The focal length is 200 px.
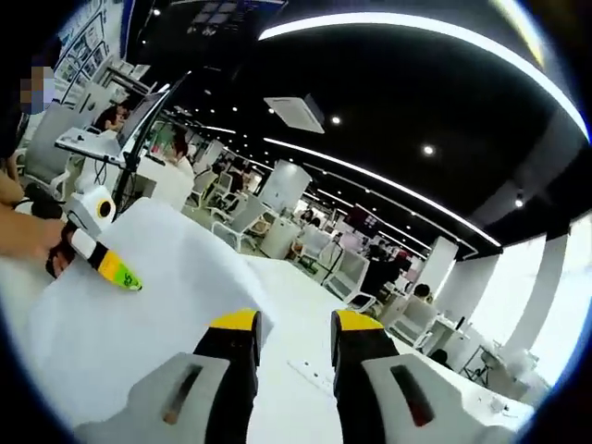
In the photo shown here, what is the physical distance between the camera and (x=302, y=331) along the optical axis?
1.521 feet

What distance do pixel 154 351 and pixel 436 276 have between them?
19.595ft

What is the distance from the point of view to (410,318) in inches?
72.64

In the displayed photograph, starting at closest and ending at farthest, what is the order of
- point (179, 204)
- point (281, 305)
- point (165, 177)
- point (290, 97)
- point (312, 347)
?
point (312, 347), point (281, 305), point (165, 177), point (179, 204), point (290, 97)

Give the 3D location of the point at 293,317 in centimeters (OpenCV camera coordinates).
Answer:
(-0.7, 26.7, 51.2)

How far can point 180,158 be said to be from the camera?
2009 mm

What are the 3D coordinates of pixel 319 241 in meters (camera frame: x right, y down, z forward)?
(0.454, 0.340, 3.765)

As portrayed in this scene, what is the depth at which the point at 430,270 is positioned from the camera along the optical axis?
4.415 m

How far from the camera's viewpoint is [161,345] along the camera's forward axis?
0.184 m

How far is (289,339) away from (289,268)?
22.69 inches

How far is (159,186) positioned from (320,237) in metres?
2.918

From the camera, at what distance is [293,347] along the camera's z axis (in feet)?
1.226

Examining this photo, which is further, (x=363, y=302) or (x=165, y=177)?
(x=363, y=302)

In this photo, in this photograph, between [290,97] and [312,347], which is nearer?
[312,347]

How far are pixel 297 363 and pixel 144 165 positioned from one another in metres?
1.959

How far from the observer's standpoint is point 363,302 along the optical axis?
2.038 meters

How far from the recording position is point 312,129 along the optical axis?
3.279m

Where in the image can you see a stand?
(132, 159)
